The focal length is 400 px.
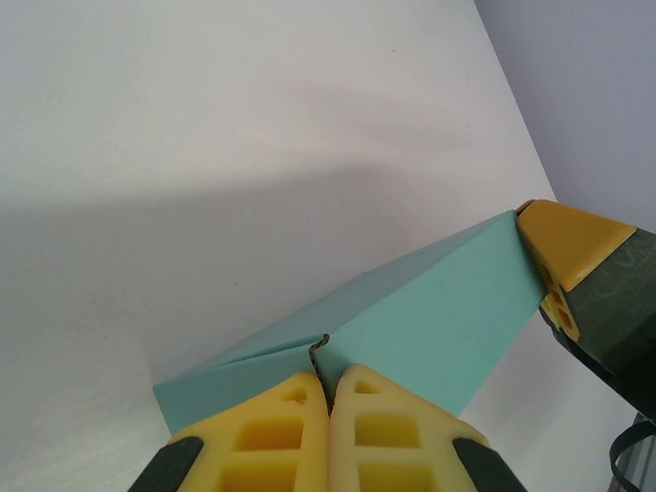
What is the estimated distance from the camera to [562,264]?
170mm

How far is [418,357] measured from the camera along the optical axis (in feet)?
0.38

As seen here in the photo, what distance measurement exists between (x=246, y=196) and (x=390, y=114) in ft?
0.54

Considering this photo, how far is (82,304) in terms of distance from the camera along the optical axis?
0.468 feet

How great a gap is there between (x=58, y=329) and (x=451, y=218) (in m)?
0.28

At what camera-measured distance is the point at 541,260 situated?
0.596 feet

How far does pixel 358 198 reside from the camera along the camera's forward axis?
26.0 cm

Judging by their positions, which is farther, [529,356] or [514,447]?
[529,356]

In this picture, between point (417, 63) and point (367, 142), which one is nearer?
point (367, 142)

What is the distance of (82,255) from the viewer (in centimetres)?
14.7

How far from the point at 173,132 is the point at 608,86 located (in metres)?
0.67

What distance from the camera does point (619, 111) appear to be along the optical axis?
59.2cm

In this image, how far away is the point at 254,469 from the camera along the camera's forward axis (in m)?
0.06

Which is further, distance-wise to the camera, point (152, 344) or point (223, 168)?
point (223, 168)

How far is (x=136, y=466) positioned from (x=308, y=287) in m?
0.11

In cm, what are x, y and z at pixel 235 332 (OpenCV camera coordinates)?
(-3.9, 3.8, 17.8)

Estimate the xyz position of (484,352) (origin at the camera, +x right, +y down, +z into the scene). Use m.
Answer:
(0.056, 0.037, 0.141)

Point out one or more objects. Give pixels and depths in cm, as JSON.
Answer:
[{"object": "paper box", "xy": [431, 309], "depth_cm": 12.6}]
